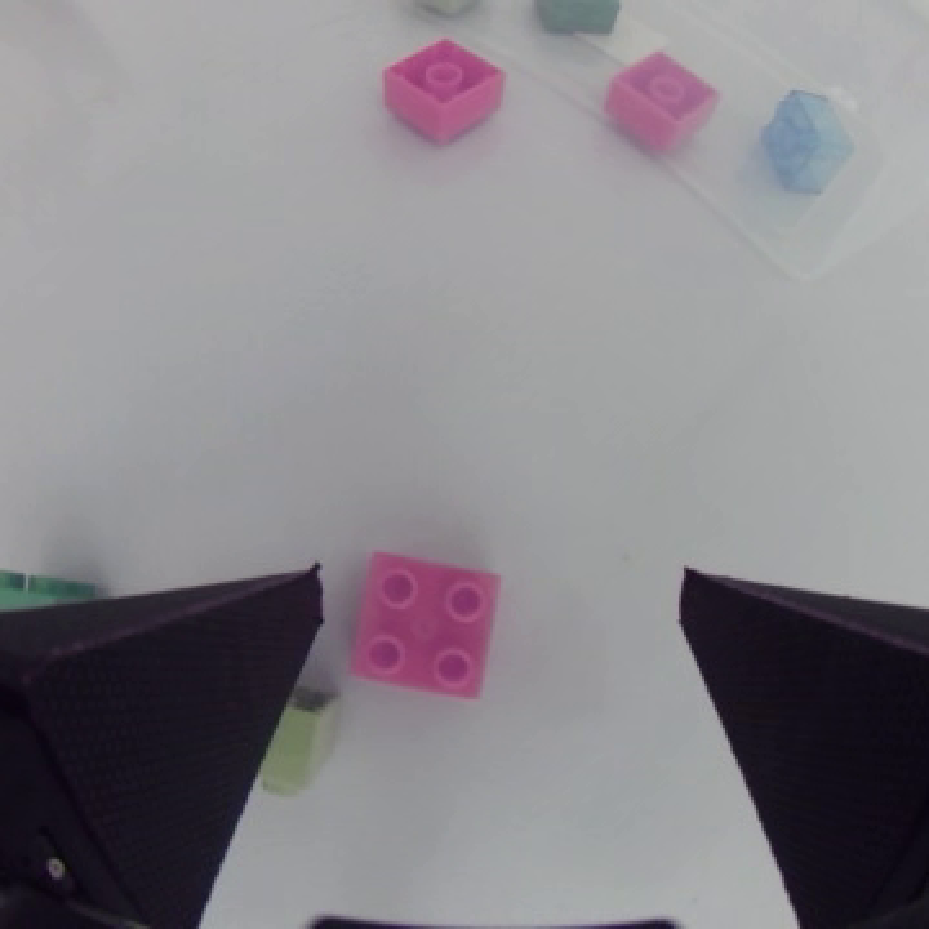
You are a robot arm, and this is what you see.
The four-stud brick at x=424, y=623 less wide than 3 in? yes
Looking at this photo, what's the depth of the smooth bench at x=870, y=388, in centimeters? About 19.0 cm.
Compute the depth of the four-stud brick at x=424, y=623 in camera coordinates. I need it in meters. 0.133 m from the camera.
